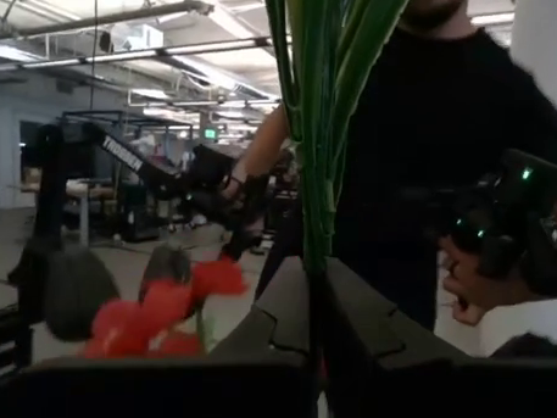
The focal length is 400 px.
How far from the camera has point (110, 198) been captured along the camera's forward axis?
17.387 feet

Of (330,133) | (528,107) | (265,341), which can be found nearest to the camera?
(265,341)

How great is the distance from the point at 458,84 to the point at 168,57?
5.17 m

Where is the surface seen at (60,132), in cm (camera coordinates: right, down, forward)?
(-38.3, -13.5, 69.5)

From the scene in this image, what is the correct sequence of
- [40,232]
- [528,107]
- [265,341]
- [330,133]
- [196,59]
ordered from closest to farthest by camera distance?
[265,341]
[330,133]
[528,107]
[40,232]
[196,59]

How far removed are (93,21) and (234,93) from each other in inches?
71.59

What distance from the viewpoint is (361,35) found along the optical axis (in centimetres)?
9.2

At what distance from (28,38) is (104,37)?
0.84 m

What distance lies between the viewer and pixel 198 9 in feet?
13.92

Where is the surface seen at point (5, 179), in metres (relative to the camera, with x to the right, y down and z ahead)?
(-3.628, -0.387, 5.244)

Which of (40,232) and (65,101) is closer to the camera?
(40,232)

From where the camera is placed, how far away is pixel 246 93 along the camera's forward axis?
5222 millimetres

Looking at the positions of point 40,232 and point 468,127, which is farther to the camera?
point 40,232

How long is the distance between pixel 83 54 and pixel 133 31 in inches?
28.37

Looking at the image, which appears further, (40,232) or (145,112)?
(145,112)

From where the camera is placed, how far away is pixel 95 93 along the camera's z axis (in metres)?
5.25

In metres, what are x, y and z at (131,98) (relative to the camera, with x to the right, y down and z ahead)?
(-1.948, -1.464, 5.230)

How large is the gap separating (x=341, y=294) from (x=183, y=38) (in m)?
5.42

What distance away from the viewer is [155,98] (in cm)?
522.0

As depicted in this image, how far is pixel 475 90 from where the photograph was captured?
58.6 cm

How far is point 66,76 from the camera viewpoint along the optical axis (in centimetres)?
520.6

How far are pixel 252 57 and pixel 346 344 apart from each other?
5.48 meters

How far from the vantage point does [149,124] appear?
5.21 m
